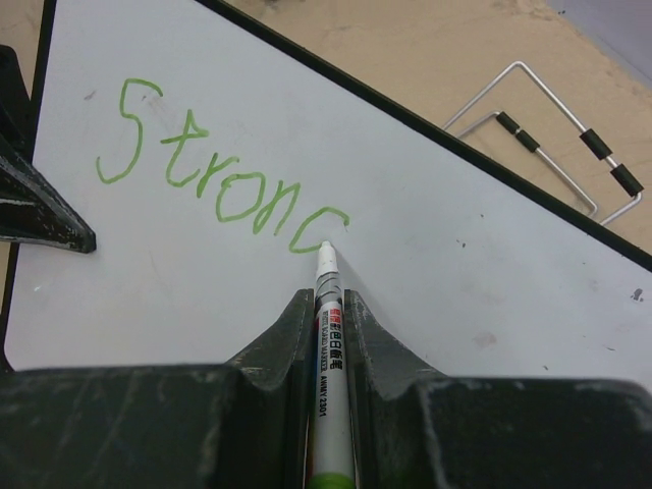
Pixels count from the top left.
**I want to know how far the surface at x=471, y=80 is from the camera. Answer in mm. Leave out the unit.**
460

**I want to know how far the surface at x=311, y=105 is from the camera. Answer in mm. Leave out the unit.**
160

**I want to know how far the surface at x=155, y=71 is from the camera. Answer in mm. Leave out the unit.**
176

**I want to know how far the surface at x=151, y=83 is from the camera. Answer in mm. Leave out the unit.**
178

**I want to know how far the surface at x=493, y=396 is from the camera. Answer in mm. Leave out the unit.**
32

